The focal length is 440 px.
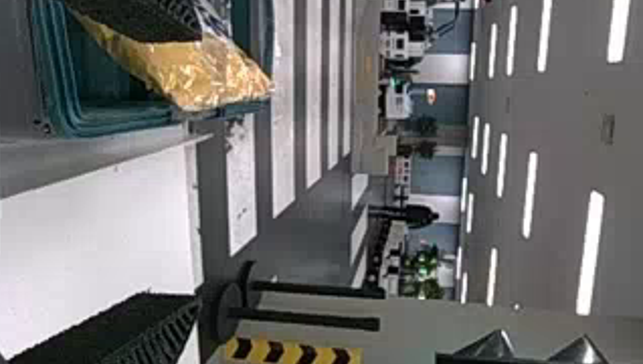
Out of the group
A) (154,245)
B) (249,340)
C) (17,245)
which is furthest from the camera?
(249,340)

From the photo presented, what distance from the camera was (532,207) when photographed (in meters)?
5.939

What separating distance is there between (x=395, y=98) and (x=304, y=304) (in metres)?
6.697

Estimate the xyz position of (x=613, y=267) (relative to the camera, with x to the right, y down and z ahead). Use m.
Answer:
(2.377, 0.705, 3.356)

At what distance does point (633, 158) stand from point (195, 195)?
123.15 inches

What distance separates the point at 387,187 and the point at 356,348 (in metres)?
9.538

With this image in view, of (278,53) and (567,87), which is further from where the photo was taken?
(567,87)

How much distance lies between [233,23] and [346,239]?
6244 millimetres

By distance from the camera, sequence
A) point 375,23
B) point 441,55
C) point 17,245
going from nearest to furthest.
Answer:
1. point 17,245
2. point 375,23
3. point 441,55

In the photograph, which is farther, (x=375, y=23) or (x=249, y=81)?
(x=375, y=23)

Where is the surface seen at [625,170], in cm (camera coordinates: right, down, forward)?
(241.4, -8.5, 324.1)

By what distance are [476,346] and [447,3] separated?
11.100 m

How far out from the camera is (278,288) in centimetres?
288.5

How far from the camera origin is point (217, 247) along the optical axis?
2466 mm

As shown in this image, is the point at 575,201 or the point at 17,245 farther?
the point at 575,201

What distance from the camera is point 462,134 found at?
11.259m

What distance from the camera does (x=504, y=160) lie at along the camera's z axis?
784.3 centimetres

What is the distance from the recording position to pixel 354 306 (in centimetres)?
305.0

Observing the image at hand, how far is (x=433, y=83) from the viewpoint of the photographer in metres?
11.275

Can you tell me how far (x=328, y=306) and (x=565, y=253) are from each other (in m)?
2.933

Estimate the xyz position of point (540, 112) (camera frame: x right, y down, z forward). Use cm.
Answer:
(304.2, -96.6, 577.5)

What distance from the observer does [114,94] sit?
0.476 meters

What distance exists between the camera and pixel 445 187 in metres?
11.378
